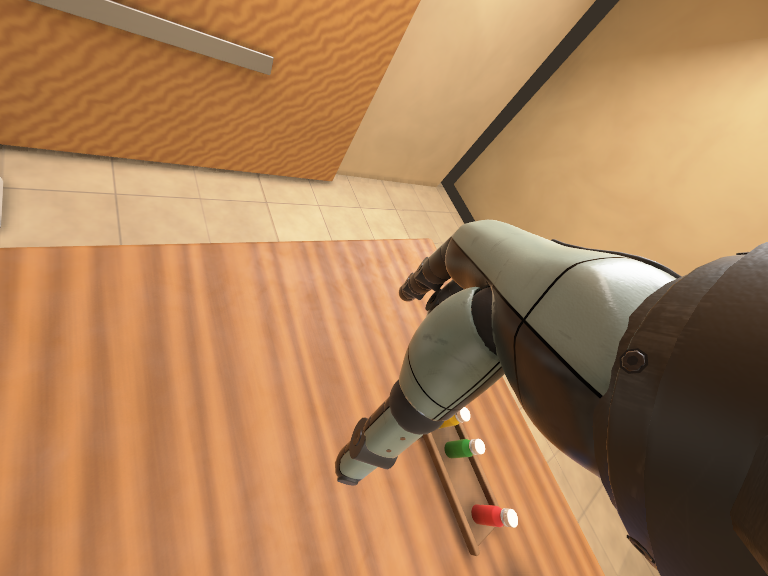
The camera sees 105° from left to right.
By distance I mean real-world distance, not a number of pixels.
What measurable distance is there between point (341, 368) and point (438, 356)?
1.409ft

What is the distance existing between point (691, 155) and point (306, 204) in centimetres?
207.6

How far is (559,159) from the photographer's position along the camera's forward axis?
2.041 metres

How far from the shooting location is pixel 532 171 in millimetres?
2191

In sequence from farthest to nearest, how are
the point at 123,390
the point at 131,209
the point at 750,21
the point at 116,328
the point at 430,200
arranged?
1. the point at 430,200
2. the point at 750,21
3. the point at 131,209
4. the point at 116,328
5. the point at 123,390

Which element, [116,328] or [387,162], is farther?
[387,162]

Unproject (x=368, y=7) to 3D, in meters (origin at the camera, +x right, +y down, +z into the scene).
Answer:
(-0.059, -1.067, 1.127)

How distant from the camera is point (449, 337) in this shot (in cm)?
8.9

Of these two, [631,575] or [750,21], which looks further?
[631,575]

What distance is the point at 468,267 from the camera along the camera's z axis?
106mm

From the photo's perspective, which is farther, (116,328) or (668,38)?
(668,38)

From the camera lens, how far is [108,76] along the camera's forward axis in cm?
101.9

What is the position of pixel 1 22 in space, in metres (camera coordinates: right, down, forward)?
(-1.071, -0.744, 0.830)

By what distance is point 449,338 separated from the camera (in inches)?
3.49

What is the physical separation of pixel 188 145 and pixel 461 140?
1.714 metres

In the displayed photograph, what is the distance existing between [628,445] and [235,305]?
19.44 inches

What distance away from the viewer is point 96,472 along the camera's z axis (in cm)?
30.7

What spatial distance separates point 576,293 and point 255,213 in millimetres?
1648

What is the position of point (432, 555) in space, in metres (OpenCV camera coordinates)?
(0.070, 0.386, 0.427)

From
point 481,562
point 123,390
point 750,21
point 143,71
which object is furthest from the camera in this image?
point 750,21

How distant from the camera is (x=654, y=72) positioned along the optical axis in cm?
162.5

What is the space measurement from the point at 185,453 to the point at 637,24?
105.75 inches

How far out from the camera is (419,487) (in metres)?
0.465
